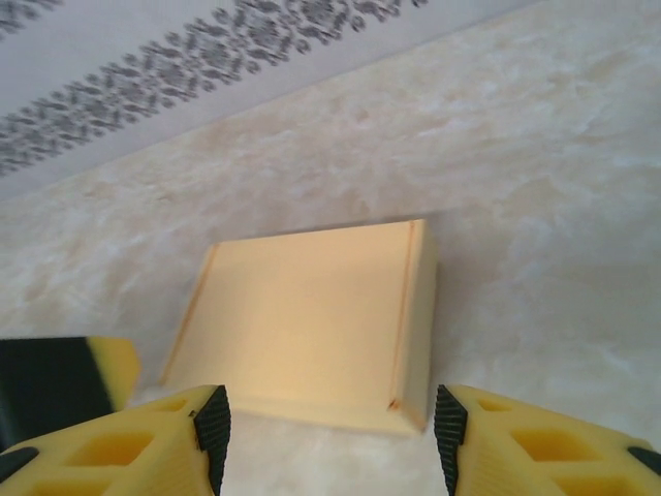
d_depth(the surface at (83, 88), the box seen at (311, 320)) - 24.7cm.
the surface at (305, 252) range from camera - 24.5cm.
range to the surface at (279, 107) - 44.0cm.
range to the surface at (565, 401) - 18.4cm.
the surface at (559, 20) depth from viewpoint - 33.0cm.
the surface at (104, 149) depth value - 53.7cm.
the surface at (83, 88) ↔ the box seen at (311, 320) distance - 43.3cm.
